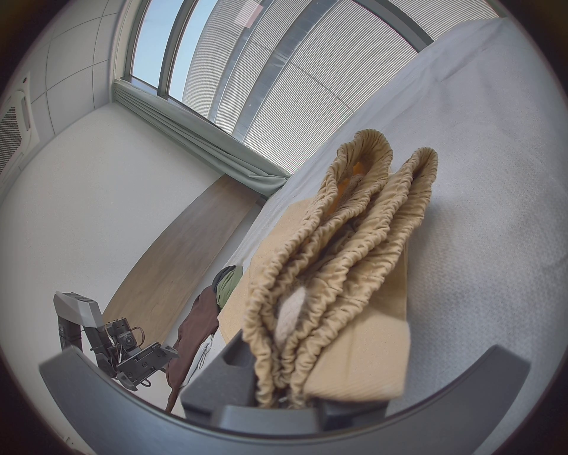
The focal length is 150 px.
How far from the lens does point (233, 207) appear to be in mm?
1198

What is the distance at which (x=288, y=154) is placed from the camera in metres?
1.10

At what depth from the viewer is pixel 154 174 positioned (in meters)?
0.99

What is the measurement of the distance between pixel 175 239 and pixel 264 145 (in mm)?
941

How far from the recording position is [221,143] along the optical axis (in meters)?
1.08

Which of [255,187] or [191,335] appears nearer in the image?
[191,335]

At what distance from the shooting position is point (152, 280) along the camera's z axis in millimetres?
703

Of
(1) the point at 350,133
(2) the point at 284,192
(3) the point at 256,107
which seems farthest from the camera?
(3) the point at 256,107

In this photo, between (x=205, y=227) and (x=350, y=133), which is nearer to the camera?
(x=350, y=133)

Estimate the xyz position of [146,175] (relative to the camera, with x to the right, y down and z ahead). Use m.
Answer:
(-1.112, -0.432, 0.955)

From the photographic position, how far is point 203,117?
107.6cm

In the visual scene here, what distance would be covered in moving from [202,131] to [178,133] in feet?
0.94

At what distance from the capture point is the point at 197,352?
0.28m

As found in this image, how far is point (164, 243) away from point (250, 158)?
870 millimetres

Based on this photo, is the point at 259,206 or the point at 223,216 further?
the point at 259,206

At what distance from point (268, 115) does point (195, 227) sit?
0.94 m

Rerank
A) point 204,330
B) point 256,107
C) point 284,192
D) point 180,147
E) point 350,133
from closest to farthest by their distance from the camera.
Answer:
point 204,330, point 350,133, point 284,192, point 256,107, point 180,147

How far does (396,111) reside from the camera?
0.692 ft

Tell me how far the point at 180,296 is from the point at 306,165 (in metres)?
1.05

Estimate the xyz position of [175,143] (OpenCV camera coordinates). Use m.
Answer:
(-1.069, -0.841, 1.206)

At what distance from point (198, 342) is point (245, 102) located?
136.3 cm

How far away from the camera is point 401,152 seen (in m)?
0.14

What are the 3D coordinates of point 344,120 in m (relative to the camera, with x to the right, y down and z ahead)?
(0.396, -0.692, 0.820)
